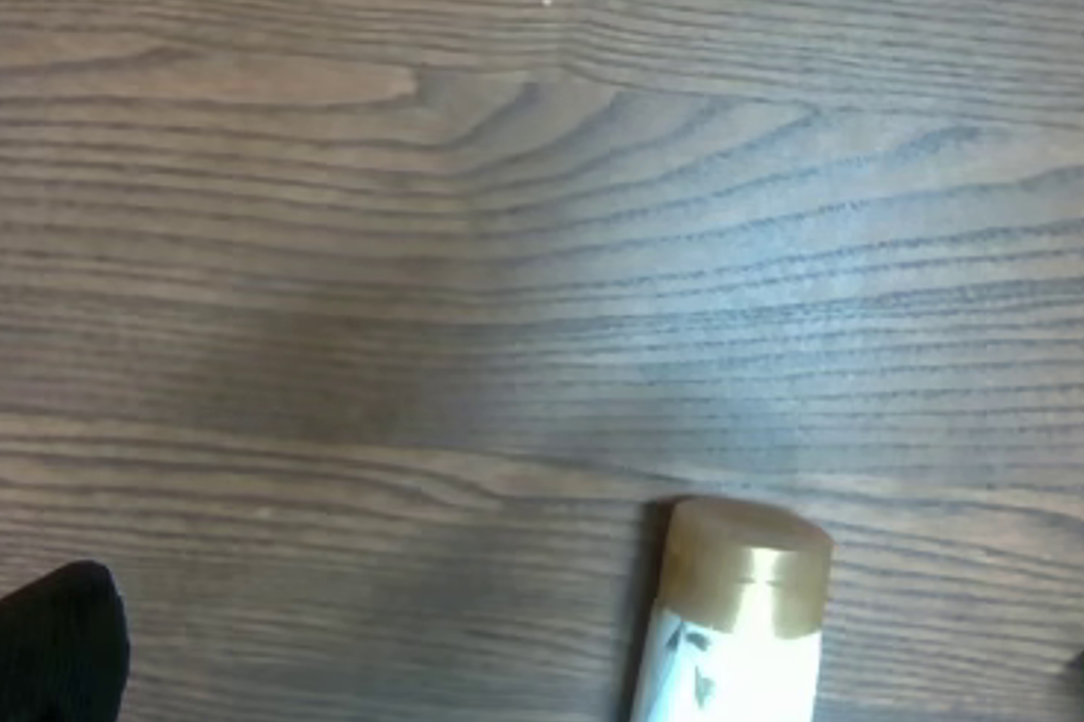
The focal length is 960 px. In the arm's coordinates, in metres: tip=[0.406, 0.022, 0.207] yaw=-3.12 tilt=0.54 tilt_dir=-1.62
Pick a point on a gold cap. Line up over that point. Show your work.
Gold cap: pixel (743, 555)
Spot straight below the gripper: (580, 443)
Gap right in the picture ≈ 0.043 m
Gap up in the picture ≈ -0.026 m
Picture right, in the arm's axes = (cos(yaw), sin(yaw)) = (cos(-3.12), sin(-3.12)) = (-1.000, -0.022)
Picture up, in the arm's axes = (-sin(yaw), cos(yaw)) = (0.022, -1.000)
Move = gap right × picture right + gap up × picture up = 0.043 × (-1.000, -0.022) + (-0.026) × (0.022, -1.000) = (-0.044, 0.025) m
Goal = tip + move = (0.406, 0.022) + (-0.044, 0.025) = (0.362, 0.047) m
Length of the move = √((-0.044)² + 0.025²) = 0.051 m
Lined up already (within 0.02 m)? 0.051 ≥ 0.02, so no
